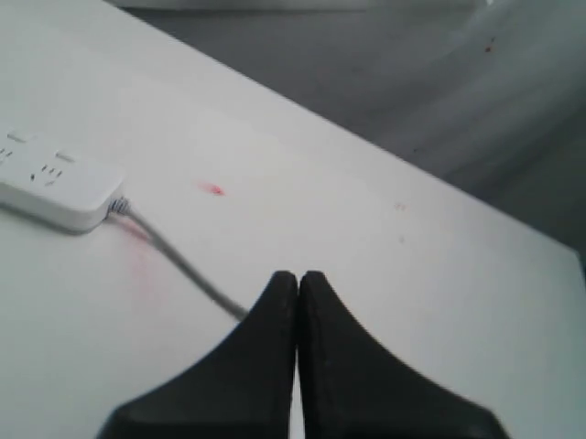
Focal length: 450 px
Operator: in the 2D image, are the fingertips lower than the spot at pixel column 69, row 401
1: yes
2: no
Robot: 2
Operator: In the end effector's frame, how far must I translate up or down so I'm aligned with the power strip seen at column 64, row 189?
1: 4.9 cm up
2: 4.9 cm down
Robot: 2
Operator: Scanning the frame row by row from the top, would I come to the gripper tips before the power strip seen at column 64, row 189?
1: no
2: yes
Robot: 1
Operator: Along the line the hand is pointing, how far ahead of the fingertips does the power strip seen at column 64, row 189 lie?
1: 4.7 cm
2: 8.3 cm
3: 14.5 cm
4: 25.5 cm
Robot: 4
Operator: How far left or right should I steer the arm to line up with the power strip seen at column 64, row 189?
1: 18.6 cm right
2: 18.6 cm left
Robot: 2
